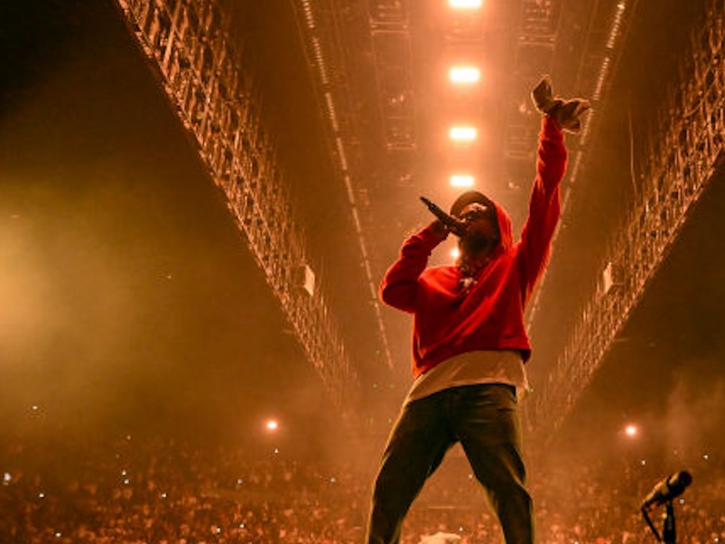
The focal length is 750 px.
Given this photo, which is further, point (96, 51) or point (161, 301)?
point (161, 301)

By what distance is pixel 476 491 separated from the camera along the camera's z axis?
23.4m

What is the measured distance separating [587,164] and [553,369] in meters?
9.29

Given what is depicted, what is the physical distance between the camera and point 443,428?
297 centimetres

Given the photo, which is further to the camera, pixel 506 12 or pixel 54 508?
pixel 54 508

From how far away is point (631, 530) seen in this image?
17.4 meters

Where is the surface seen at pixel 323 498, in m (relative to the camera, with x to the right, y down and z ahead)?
(-0.99, 6.18, 20.43)

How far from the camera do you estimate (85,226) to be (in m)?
10.1

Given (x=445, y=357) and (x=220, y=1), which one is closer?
(x=445, y=357)

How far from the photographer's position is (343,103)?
10.2m

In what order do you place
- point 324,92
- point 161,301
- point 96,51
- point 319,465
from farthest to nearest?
point 319,465, point 161,301, point 324,92, point 96,51

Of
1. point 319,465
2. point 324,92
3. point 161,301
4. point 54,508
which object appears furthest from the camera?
point 319,465

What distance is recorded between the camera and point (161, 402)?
58.1 feet

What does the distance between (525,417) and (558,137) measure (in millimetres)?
18603

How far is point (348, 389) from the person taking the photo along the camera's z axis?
19734 mm

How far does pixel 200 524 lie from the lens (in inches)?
683

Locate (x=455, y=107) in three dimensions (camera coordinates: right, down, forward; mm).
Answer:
(1326, -2275, 10425)

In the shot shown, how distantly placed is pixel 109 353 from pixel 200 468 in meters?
5.29

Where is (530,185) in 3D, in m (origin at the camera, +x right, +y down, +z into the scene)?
(2.68, -1.35, 11.68)

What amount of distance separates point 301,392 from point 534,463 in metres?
8.71

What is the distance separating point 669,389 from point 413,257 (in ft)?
45.7

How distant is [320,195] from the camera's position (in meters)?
12.5

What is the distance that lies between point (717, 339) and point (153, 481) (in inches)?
509
